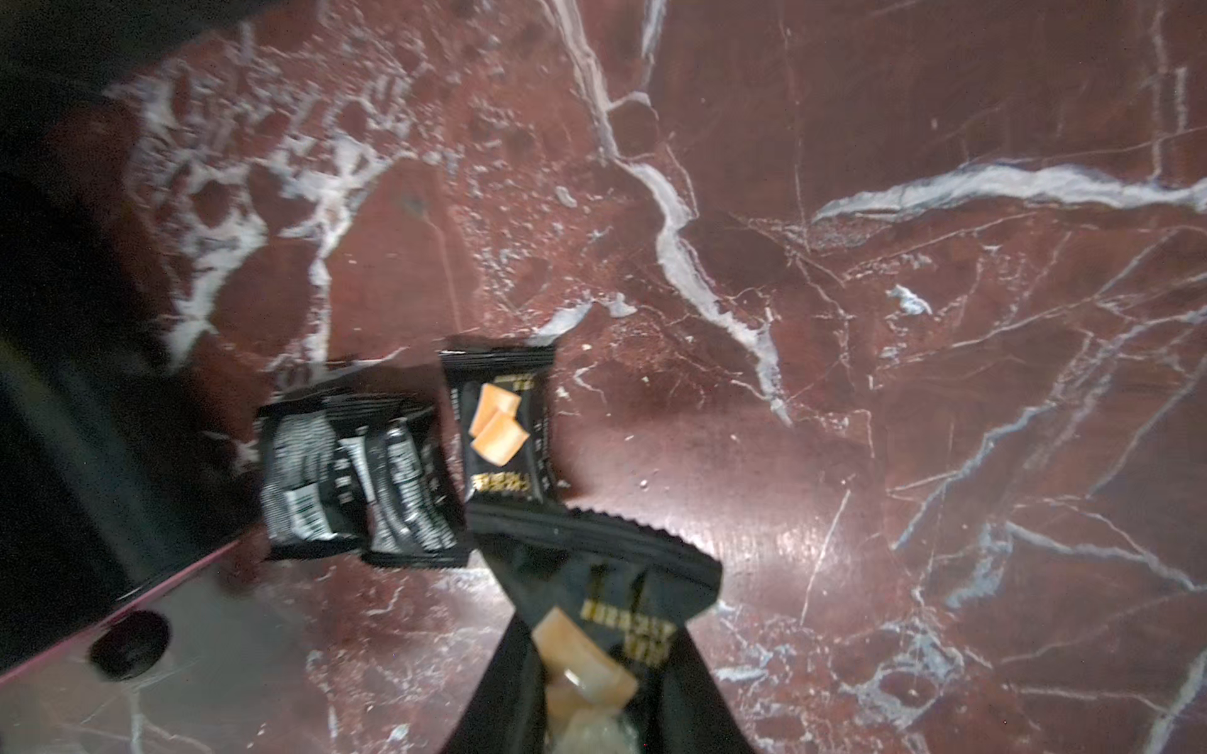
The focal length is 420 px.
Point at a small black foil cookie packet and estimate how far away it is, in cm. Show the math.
Location: (366, 475)
Edges: (363, 394), (363, 559)
Apparent span = 559 − 394 = 165 px
Actual span ≈ 7.3 cm
Depth = focal length × actual span / apparent span = 420 × 7.3 / 165 = 18.6 cm
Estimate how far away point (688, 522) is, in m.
0.186
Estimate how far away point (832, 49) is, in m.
0.147
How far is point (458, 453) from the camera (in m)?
0.204
